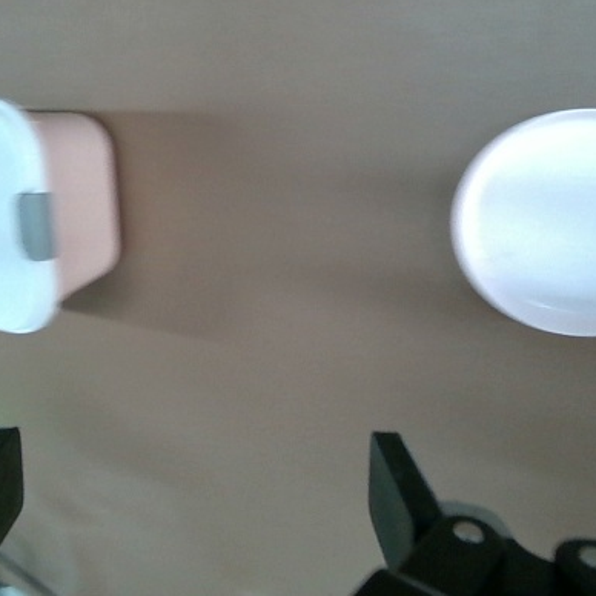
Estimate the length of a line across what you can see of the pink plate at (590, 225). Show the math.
Actual span ≈ 18.2 cm
Edge pixels: (589, 109), (589, 337)
Apparent span = 337 − 109 = 228 px
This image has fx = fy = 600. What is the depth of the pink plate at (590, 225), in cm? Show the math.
Distance = focal length × actual span ÷ apparent span = 600 × 18.2 ÷ 228 = 47.9 cm
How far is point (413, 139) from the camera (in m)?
0.528
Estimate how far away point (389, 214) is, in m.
0.554
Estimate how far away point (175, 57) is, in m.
0.623
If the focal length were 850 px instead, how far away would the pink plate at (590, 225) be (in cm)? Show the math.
Distance = focal length × actual span ÷ apparent span = 850 × 18.2 ÷ 228 = 67.9 cm
